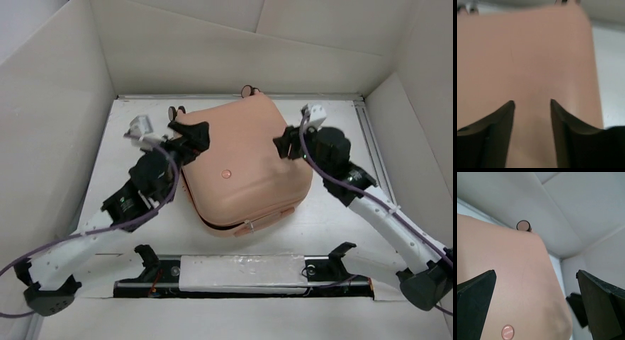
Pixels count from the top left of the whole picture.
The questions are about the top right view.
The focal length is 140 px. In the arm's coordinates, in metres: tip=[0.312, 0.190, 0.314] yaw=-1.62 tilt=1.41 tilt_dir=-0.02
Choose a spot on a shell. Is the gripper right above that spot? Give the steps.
Shell: at (515, 45)
Going straight down, the gripper lands at: (539, 117)
Gap right in the picture ≈ -0.043 m
Gap up in the picture ≈ 0.136 m
Picture right, in the arm's axes = (cos(yaw), sin(yaw)) = (cos(-1.62), sin(-1.62)) = (-0.049, -0.999)
Picture up, in the arm's axes = (-sin(yaw), cos(yaw)) = (0.999, -0.049)
Move = gap right × picture right + gap up × picture up = -0.043 × (-0.049, -0.999) + 0.136 × (0.999, -0.049) = (0.138, 0.036) m
Target = tip + move = (0.312, 0.190) + (0.138, 0.036) = (0.450, 0.226) m
Length of the move = √(0.138² + 0.036²) = 0.143 m
Lined up (within 0.02 m)? 0.143 ≥ 0.02, so no
